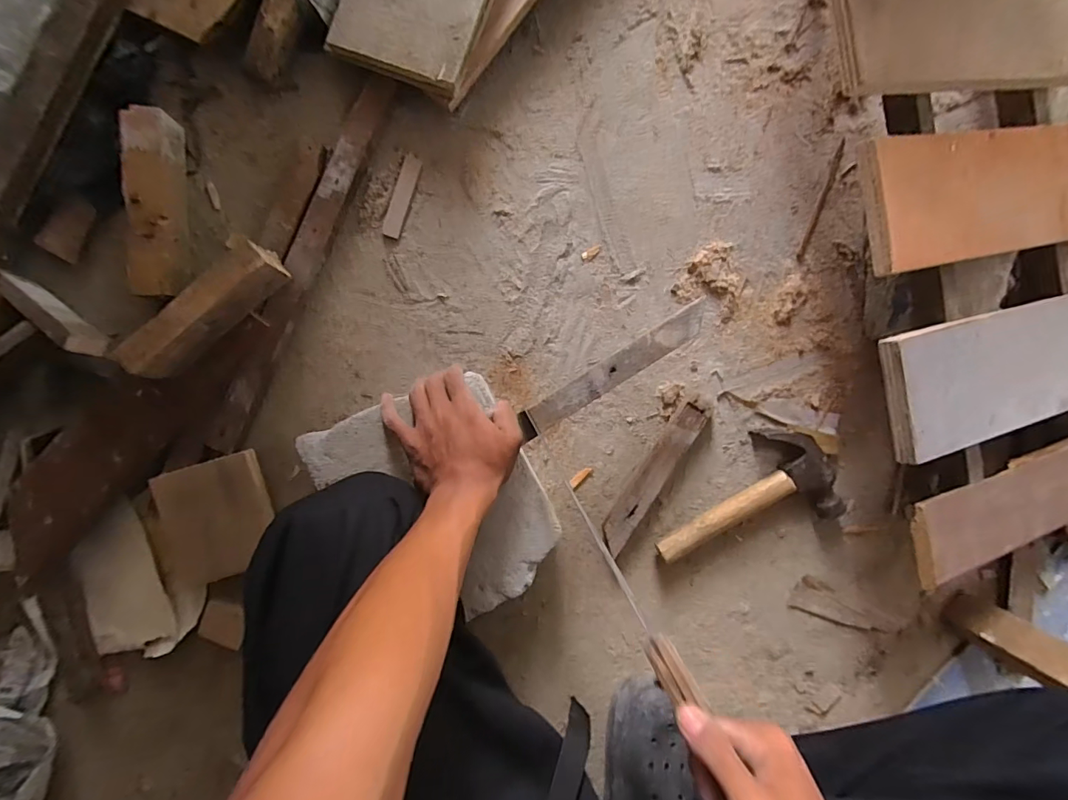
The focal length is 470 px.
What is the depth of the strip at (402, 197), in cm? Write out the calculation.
Opposite edges: (415, 157), (388, 239)
True span ≈ 9.9 cm
Span in the image = sqrt((415 - 388)^2 + (239 - 157)^2) = 86 px
Depth = focal length * true span / span in the image = 470 * 9.9 / 86 = 54.1 cm
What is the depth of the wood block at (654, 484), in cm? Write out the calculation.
Opposite edges: (702, 403), (607, 545)
True span ≈ 19.8 cm
Span in the image = sqrt((702 - 607)^2 + (545 - 403)^2) = 171 px
Depth = focal length * true span / span in the image = 470 * 19.8 / 171 = 54.4 cm
